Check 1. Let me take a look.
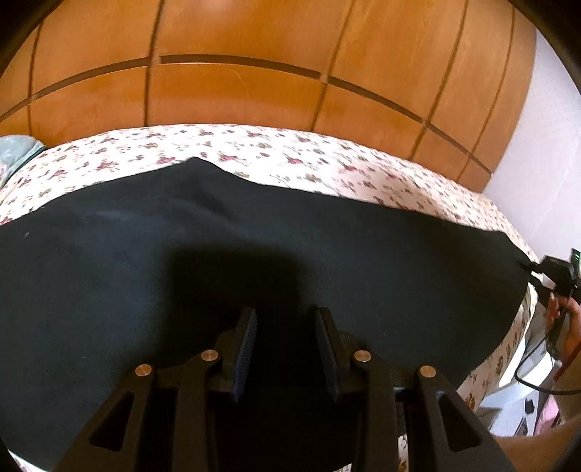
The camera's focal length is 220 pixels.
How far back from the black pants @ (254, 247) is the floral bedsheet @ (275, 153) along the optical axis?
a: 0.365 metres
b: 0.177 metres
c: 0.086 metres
b: 0.177 metres
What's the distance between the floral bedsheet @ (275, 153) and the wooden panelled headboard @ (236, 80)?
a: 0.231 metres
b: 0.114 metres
a: 0.231 metres
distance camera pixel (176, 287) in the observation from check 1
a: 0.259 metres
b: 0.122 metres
b: 0.122 metres
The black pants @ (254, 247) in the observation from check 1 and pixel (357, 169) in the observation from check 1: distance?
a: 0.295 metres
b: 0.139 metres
a: 0.295 metres
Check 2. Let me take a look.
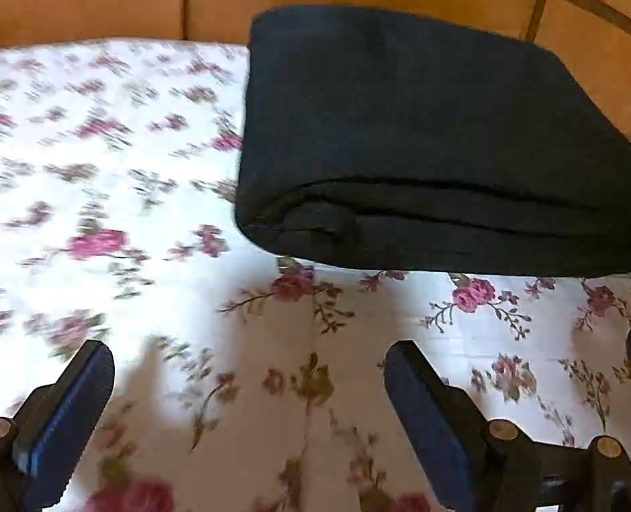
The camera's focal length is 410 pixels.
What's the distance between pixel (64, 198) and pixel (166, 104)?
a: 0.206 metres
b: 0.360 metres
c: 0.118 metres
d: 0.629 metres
c: 0.118 metres
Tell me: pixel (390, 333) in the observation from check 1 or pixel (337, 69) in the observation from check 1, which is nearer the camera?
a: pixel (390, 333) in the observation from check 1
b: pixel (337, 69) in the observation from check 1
a: pixel (390, 333) in the observation from check 1
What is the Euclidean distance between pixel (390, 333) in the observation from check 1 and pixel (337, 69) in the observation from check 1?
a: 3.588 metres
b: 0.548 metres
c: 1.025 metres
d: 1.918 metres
b: 0.548 metres
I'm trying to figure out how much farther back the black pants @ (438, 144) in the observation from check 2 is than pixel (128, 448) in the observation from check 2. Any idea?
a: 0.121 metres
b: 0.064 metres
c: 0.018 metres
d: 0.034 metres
b: 0.064 metres
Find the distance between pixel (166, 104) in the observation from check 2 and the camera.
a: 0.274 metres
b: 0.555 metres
a: 0.274 metres
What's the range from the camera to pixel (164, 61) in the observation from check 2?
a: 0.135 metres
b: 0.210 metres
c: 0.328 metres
c: 0.328 metres
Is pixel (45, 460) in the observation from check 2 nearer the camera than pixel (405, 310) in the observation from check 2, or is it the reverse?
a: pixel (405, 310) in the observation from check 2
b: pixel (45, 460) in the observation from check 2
b: pixel (45, 460) in the observation from check 2
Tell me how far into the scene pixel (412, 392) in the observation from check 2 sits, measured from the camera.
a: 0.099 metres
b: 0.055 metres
a: 0.099 metres
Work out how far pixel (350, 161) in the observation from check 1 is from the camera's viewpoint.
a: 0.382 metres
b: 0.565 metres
a: 0.382 metres
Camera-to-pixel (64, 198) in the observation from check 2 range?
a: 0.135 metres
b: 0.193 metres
b: 0.193 metres
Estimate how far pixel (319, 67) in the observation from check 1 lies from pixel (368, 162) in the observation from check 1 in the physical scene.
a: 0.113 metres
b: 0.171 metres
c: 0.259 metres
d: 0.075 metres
c: 0.259 metres
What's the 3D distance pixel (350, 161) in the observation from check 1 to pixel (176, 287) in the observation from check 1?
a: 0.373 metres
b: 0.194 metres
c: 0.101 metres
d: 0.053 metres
a: 0.373 metres
